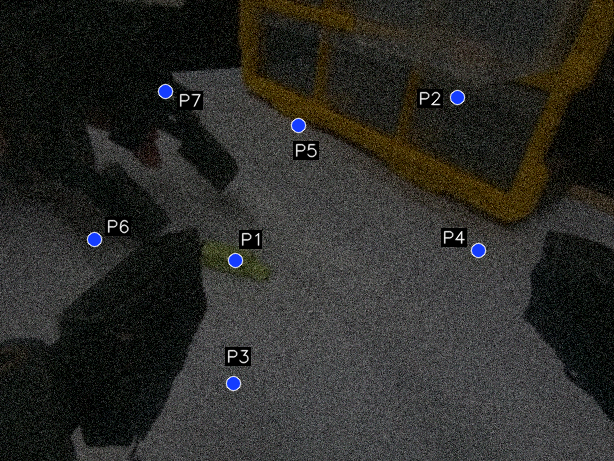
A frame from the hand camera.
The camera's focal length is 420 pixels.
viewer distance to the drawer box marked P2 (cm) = 33.5
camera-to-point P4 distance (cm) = 30.1
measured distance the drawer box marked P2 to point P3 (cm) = 27.7
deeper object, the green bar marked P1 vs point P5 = point P5
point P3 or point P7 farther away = point P7
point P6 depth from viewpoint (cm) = 27.2
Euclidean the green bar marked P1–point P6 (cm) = 9.7
